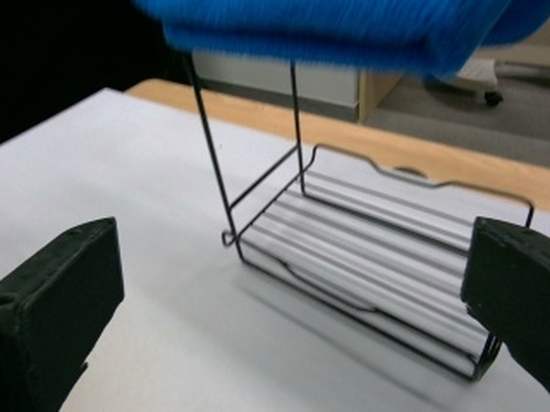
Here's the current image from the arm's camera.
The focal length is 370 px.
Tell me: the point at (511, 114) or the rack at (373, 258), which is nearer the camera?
The rack at (373, 258) is nearer.
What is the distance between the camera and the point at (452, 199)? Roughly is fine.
Its depth is about 37 cm.
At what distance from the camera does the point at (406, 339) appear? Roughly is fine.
Somewhere near 27 cm.
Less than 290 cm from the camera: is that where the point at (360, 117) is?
yes
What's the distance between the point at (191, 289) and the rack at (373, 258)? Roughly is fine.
It comes to 16 cm.
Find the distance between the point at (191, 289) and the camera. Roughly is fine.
Around 32 cm.
